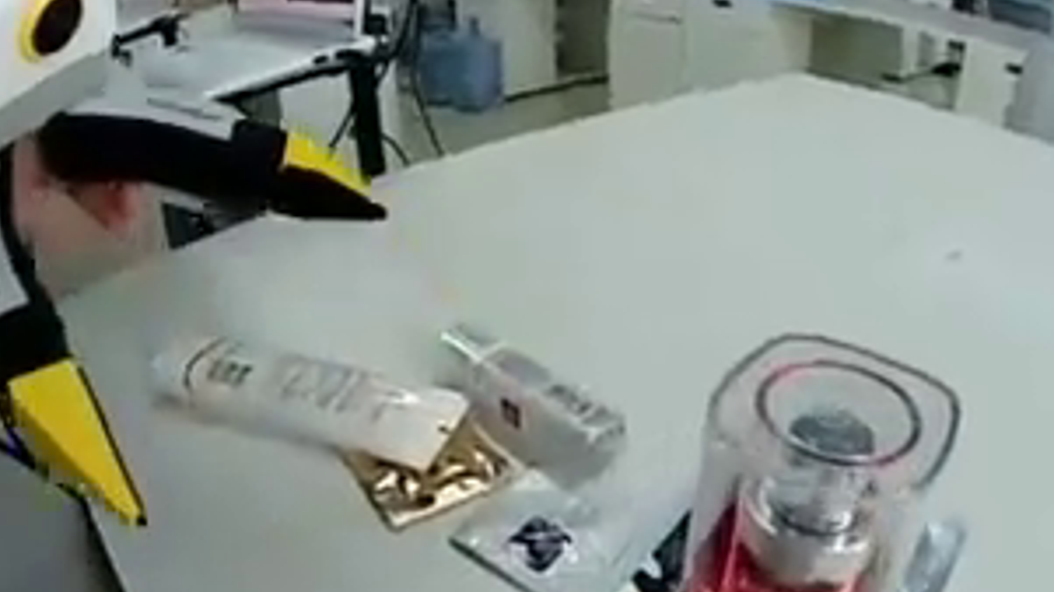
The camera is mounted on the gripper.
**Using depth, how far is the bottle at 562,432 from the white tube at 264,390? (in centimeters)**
The real-world distance between the bottle at 562,432 and the white tube at 264,390 is approximately 15.7 centimeters.

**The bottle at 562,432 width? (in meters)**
To grasp the bottle at 562,432, the gripper must open about 0.041 meters.

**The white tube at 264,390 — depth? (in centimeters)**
The camera is separated from the white tube at 264,390 by 35.5 centimeters.

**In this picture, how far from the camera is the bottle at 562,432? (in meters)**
The z-distance from the camera to the bottle at 562,432 is 0.334 meters.

